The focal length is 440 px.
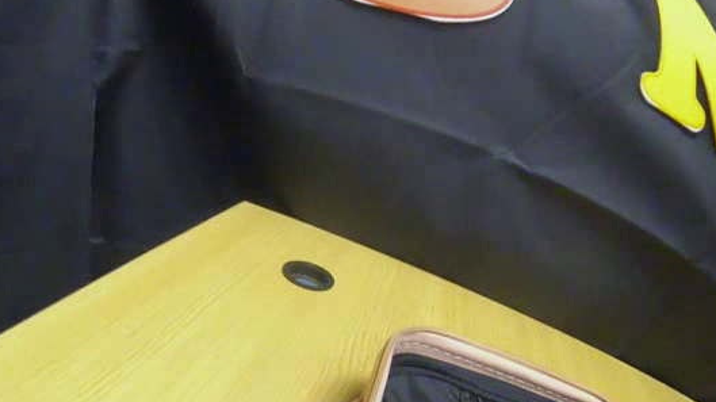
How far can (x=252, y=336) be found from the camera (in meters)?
0.26

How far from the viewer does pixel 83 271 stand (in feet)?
1.56

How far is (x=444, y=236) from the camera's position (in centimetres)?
51.3

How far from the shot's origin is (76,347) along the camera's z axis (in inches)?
7.04

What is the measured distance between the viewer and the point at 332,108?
50.2cm

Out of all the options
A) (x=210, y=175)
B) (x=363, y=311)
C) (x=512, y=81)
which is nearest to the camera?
(x=363, y=311)

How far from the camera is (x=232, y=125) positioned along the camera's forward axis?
1.716ft

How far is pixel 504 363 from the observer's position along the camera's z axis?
0.791 feet

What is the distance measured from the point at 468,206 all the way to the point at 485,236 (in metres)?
0.04

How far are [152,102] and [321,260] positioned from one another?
318mm

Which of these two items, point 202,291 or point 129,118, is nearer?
point 202,291

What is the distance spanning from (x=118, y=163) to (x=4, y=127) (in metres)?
0.17

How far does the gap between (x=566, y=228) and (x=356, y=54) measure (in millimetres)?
325

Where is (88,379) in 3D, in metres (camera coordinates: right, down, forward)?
(-0.129, 0.099, 0.162)

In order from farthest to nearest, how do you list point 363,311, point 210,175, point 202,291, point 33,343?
point 210,175
point 363,311
point 202,291
point 33,343

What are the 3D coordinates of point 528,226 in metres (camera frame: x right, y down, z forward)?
(0.207, 0.023, 0.488)

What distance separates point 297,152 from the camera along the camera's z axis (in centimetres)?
52.2

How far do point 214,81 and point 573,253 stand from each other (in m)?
0.49

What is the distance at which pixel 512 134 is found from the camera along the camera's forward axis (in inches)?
18.55

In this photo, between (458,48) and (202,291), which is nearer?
(202,291)

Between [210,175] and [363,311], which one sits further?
[210,175]

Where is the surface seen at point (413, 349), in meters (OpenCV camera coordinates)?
(0.036, 0.093, 0.233)

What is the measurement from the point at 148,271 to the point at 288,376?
140 millimetres
